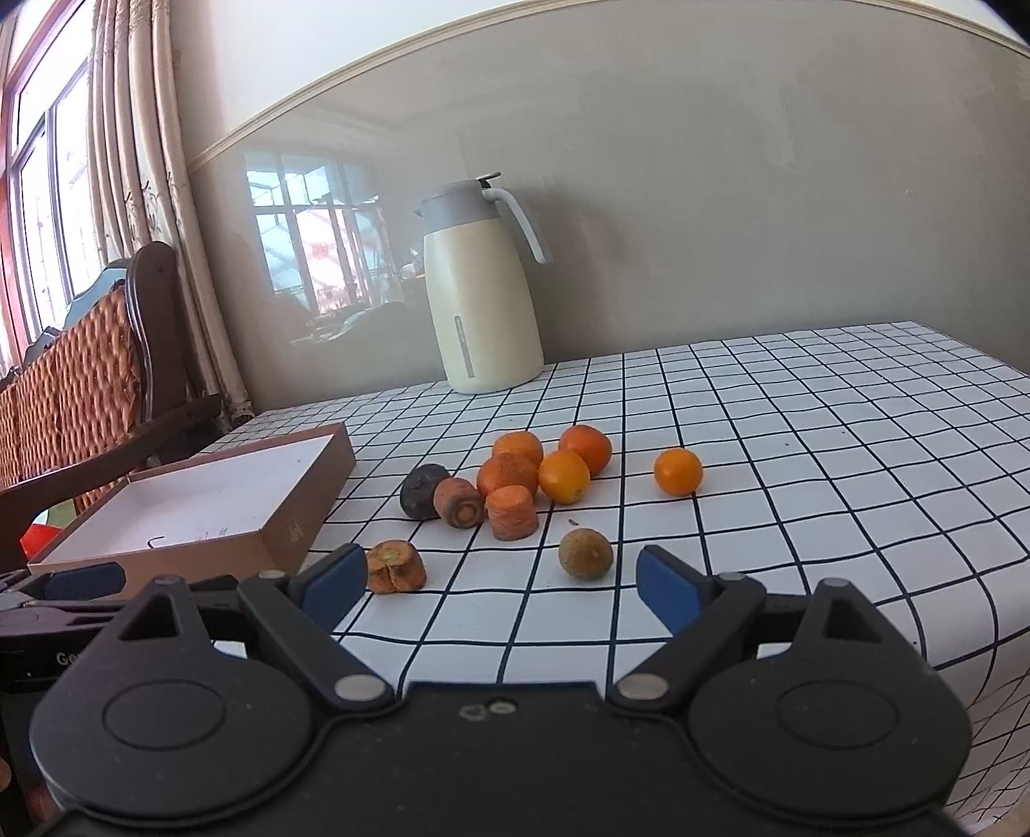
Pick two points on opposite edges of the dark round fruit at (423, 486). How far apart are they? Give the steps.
Real size ≈ 4.2 cm
Endpoints: (415, 519), (429, 463)
Size in pixels = √((429 - 415)² + (519 - 463)²) = 58 px
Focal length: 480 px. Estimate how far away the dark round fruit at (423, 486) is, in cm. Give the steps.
Depth = focal length × real size / size in pixels = 480 × 4.2 / 58 = 34.8 cm
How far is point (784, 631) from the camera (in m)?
0.078
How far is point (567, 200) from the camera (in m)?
0.615
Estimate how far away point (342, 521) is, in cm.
36.4
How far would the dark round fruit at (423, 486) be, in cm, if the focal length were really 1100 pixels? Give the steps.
Depth = focal length × real size / size in pixels = 1100 × 4.2 / 58 = 79.7 cm
